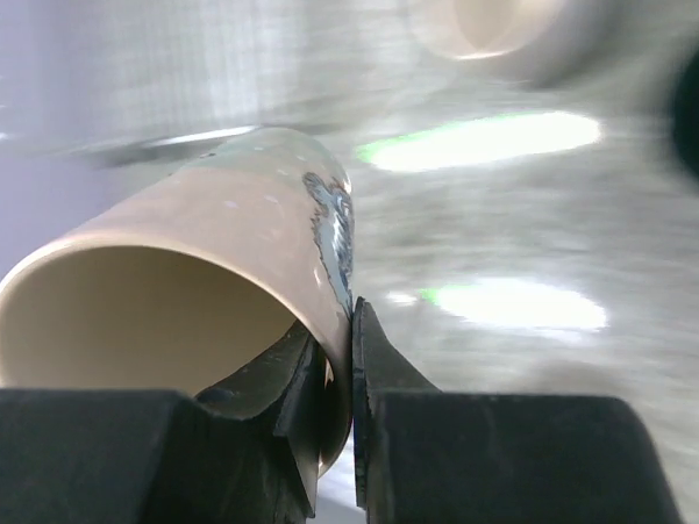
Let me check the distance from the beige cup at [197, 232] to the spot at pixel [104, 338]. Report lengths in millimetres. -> Estimated: 70 millimetres.
